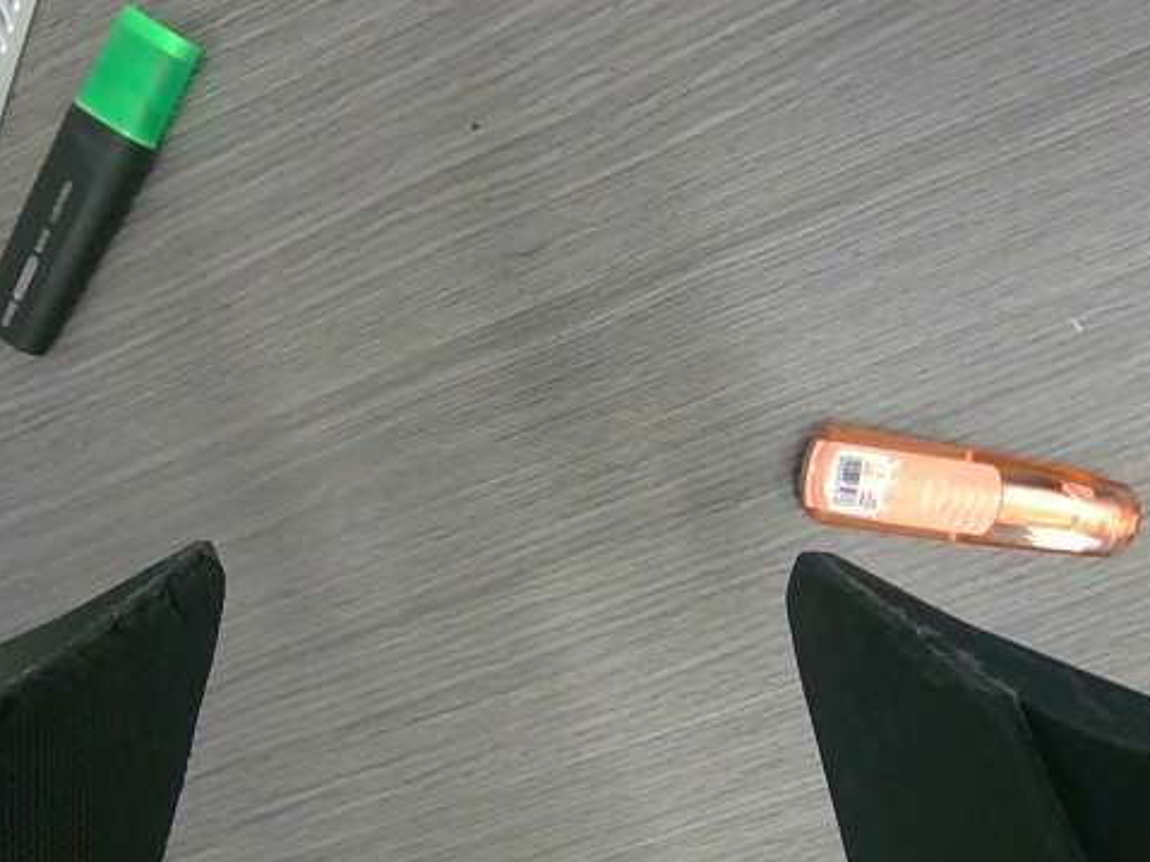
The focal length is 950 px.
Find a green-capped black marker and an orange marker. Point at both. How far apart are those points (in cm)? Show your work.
Green-capped black marker: at (90, 214), depth: about 27.3 cm
Orange marker: at (966, 495), depth: about 24.2 cm
Offset in the image plane: about 25.4 cm
Depth offset = 27.3 - 24.2 = 3.1 cm
Distance = sqrt(offset in the image plane^2 + depth offset^2) = sqrt(25.4^2 + 3.1^2) = 25.6 cm
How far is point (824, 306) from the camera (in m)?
0.257
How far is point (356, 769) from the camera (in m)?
0.288
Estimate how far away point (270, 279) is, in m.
0.280
